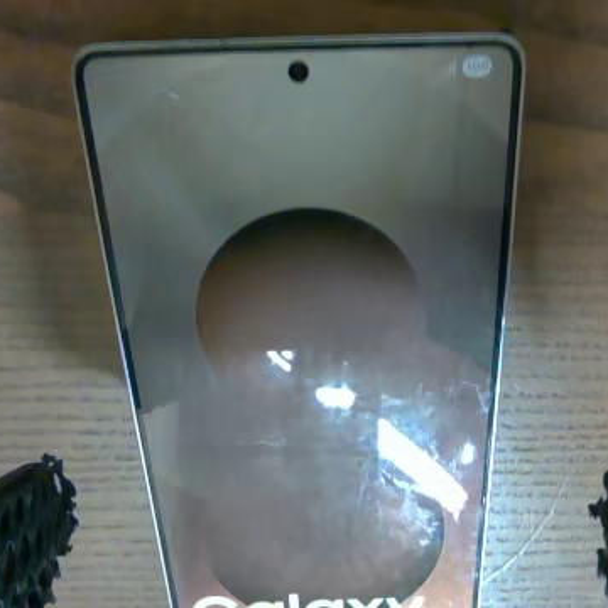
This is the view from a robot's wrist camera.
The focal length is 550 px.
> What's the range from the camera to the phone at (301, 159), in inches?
3.8 inches
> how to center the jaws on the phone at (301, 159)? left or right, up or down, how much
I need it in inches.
left by 0.3 inches, then up by 2.1 inches
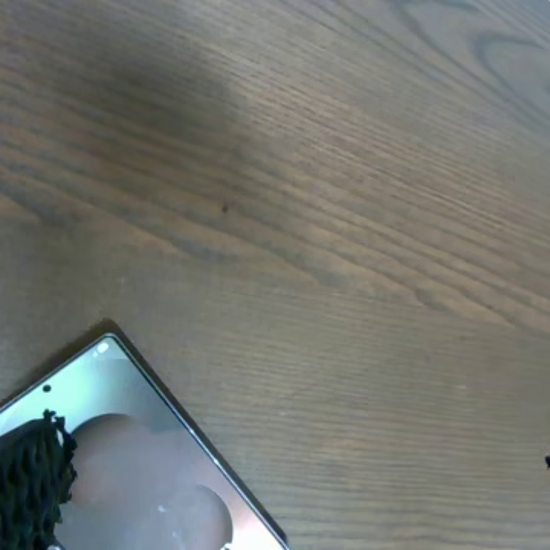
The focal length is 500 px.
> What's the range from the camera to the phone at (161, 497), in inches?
9.8 inches
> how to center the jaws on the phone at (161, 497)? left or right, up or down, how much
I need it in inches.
left by 3.2 inches, then down by 5.4 inches
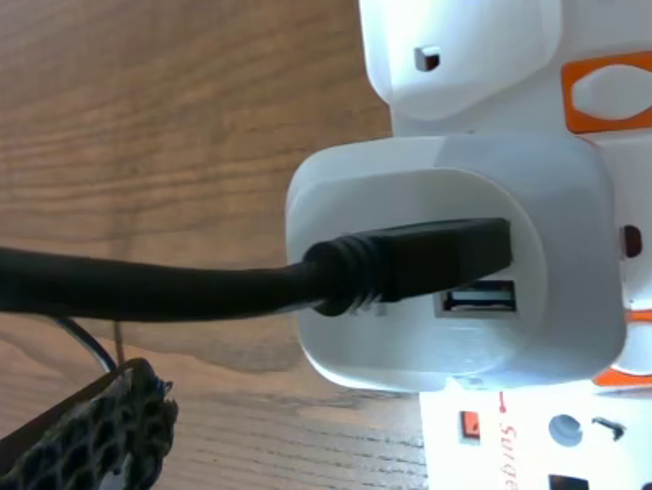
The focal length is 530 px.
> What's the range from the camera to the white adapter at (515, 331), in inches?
3.5 inches
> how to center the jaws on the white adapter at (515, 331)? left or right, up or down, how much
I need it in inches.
right by 0.8 inches, then up by 0.5 inches
